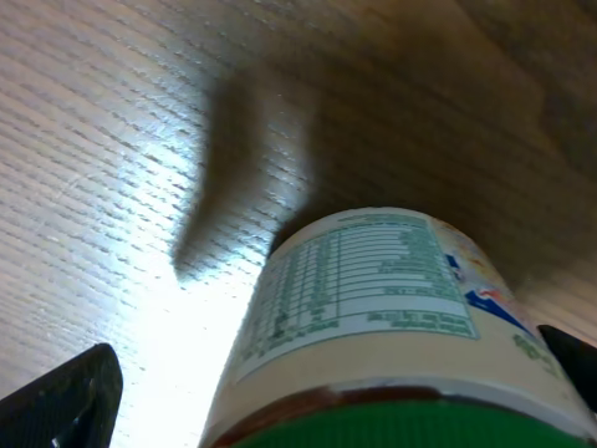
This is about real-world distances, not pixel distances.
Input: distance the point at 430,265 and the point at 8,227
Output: 114 mm
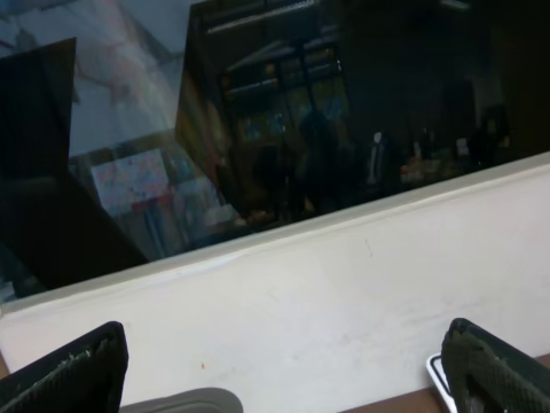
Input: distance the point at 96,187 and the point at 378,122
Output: 512 mm
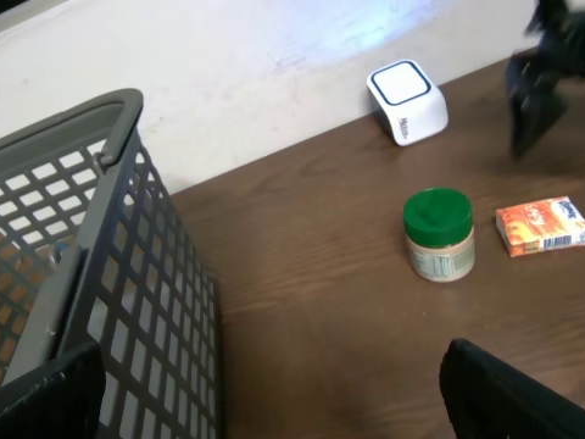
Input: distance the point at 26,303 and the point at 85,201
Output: 151 mm
